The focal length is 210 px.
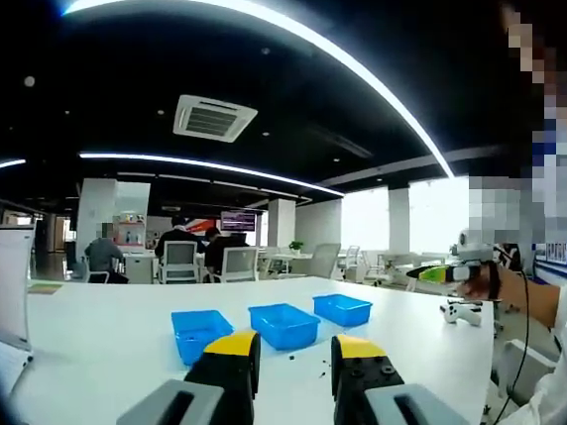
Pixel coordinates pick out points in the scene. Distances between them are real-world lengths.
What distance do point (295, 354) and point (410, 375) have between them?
9.32 inches

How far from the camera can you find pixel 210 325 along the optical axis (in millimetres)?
447

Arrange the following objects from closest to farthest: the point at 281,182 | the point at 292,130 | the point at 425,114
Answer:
the point at 425,114, the point at 292,130, the point at 281,182

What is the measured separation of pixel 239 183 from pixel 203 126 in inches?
105.09

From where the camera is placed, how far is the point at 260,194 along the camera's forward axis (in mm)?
5467

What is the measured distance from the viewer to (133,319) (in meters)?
0.418

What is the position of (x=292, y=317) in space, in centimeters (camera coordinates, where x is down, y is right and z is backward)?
(28.4, 2.5, -51.8)

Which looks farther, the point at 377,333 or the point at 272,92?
the point at 272,92

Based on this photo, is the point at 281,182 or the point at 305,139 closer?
the point at 305,139

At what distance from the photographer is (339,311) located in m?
0.525

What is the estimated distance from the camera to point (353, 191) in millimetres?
5302

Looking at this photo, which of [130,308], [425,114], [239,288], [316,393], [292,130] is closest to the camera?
[316,393]

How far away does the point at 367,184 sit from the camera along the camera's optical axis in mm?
4953

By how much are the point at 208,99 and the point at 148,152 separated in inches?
82.58

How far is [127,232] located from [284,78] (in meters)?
3.503

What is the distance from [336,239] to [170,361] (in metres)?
5.186

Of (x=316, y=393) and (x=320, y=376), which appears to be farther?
(x=320, y=376)

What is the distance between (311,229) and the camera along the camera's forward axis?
5574mm

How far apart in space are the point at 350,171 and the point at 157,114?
410.0 cm

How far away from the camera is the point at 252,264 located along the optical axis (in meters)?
2.524

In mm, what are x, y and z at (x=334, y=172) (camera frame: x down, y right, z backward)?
(-954, 1190, -4791)

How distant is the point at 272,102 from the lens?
2.412m

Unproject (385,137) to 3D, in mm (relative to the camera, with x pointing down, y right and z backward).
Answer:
(-1313, 1664, -3054)
